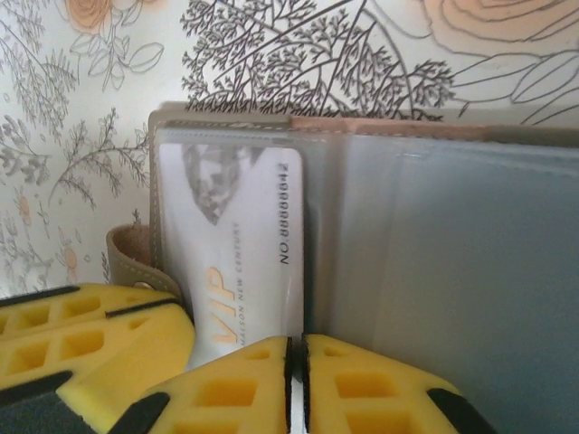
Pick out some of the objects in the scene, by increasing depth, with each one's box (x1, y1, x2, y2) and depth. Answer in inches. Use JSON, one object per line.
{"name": "open card wallet", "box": [107, 109, 579, 433], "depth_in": 2.7}
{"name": "white VIP card", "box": [157, 144, 304, 368], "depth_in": 3.8}

